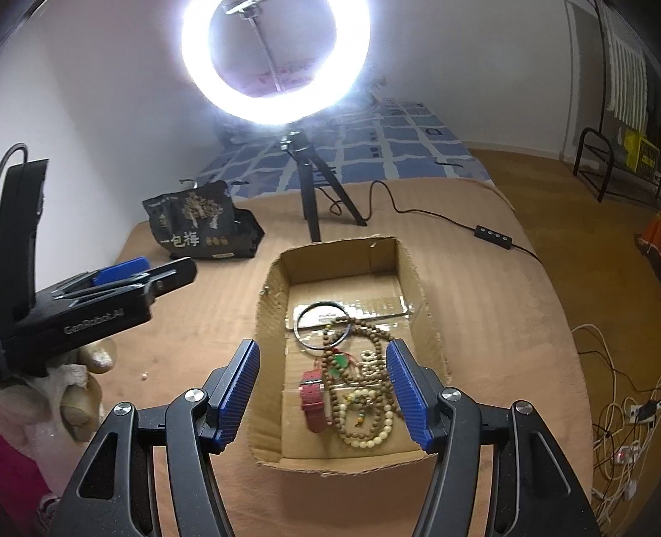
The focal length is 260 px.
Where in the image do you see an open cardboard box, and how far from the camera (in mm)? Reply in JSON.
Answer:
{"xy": [426, 317], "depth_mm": 246}

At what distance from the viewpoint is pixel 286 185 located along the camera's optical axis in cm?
64.3

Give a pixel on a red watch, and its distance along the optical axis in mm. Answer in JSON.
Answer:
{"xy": [312, 397], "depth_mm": 199}

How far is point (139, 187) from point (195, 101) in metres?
0.50

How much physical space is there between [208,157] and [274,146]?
330mm

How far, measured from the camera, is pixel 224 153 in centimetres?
103.0

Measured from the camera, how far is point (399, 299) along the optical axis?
12.61 inches

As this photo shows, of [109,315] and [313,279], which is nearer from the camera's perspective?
[109,315]

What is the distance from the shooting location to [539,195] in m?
0.98

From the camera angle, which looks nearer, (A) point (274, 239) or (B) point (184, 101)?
(A) point (274, 239)

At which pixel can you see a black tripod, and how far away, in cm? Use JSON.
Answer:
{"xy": [311, 194], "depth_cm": 37.2}

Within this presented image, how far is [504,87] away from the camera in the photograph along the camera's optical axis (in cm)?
102.0

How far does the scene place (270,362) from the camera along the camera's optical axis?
26.0 cm

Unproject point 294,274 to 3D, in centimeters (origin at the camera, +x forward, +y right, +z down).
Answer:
(35.9, -5.0, 0.9)

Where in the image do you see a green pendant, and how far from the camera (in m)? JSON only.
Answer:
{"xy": [339, 362], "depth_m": 0.275}

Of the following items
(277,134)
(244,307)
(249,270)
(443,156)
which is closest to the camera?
(244,307)

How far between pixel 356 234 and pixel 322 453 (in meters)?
0.34

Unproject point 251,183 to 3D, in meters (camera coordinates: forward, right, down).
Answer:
(0.687, -0.220, -0.241)

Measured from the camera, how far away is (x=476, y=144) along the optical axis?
1355 millimetres

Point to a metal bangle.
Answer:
(324, 325)

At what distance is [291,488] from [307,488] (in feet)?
0.06

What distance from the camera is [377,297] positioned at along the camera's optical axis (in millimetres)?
330
